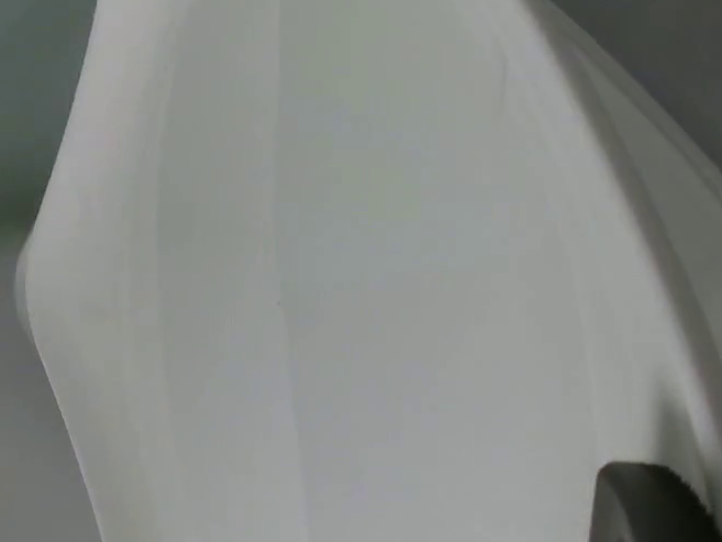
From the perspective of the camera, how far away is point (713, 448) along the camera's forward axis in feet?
0.333

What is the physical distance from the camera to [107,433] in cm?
34.3

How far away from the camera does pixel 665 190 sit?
262 mm

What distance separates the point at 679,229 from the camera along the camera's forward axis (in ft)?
0.853

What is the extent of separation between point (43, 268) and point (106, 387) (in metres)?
0.058

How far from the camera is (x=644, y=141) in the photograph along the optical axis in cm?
26.8

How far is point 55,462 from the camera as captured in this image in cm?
38.0

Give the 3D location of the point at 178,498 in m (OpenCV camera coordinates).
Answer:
(-0.058, 0.072, 0.312)

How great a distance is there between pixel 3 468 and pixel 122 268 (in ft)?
0.338

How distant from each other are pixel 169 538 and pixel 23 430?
3.93 inches

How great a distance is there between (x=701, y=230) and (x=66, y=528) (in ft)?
0.804

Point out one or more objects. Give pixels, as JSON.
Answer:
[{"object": "large white plate", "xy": [325, 286]}]

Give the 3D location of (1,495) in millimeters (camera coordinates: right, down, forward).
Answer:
(-132, 82, 359)

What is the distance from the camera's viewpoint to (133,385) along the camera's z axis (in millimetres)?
327

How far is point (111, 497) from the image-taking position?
1.127ft
